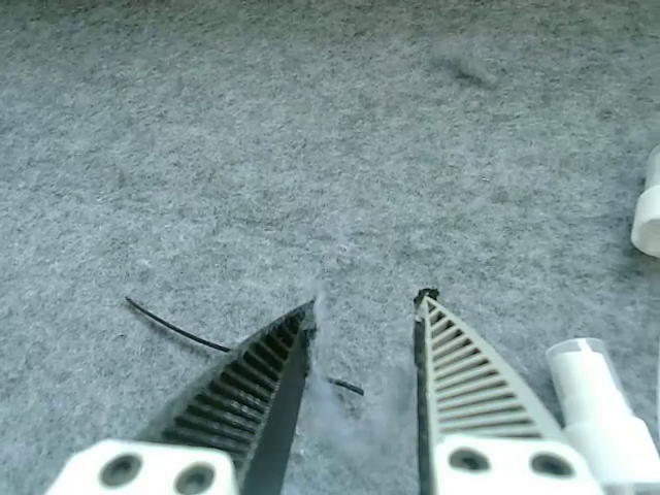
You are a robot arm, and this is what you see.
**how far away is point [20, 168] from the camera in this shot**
26.1 centimetres.

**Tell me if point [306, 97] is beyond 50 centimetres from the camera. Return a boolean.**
False

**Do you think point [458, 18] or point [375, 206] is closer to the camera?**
Point [375, 206].

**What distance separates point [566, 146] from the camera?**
20.0 centimetres.

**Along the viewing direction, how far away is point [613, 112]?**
20.5 centimetres.

